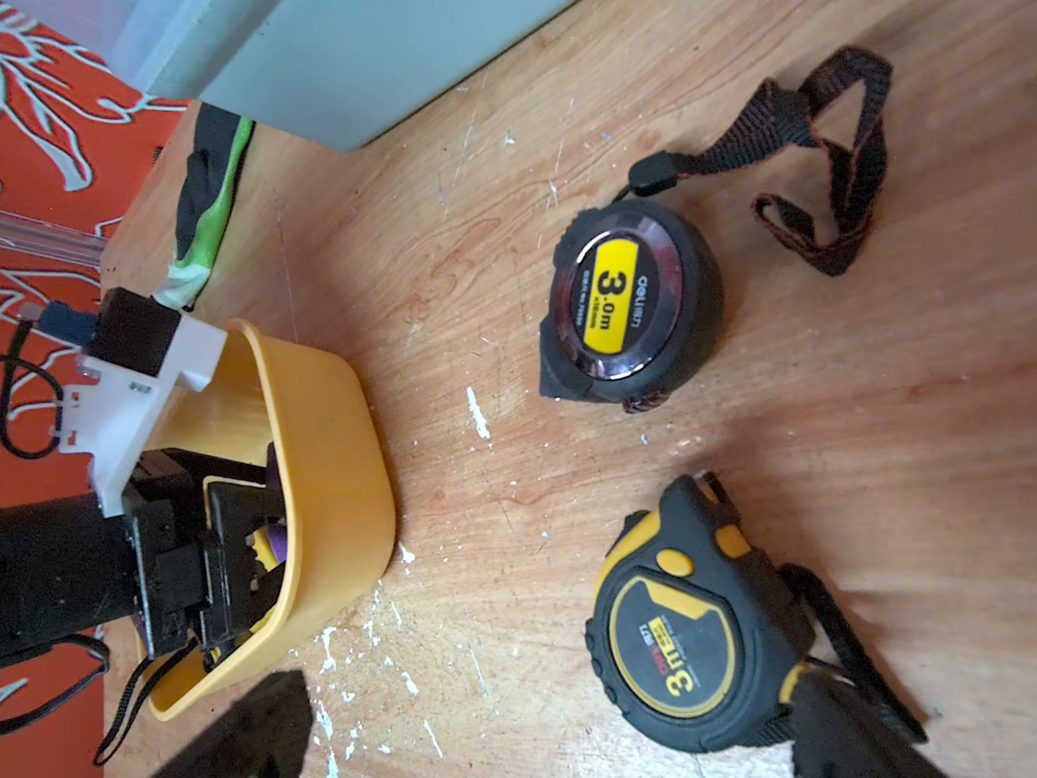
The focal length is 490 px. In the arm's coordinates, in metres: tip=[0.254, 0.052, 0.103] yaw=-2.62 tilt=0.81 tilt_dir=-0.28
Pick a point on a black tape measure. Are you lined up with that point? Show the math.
Black tape measure: at (700, 633)
Going straight down, the gripper lands at: (679, 627)
Error right in the picture ≈ 0.007 m
Error up in the picture ≈ 0.000 m
Picture right, in the arm's axes = (cos(yaw), sin(yaw)) = (cos(-2.62), sin(-2.62)) = (-0.867, -0.498)
Picture up, in the arm's axes = (-sin(yaw), cos(yaw)) = (0.498, -0.867)
Move = error right × picture right + error up × picture up = 0.007 × (-0.867, -0.498) + 0.000 × (0.498, -0.867) = (-0.006, -0.003) m
Target = tip + move = (0.254, 0.052) + (-0.006, -0.003) = (0.248, 0.049) m
Distance to move = √((-0.006)² + (-0.003)²) = 0.007 m
Lined up (within 0.02 m)? 0.007 < 0.02, so yes
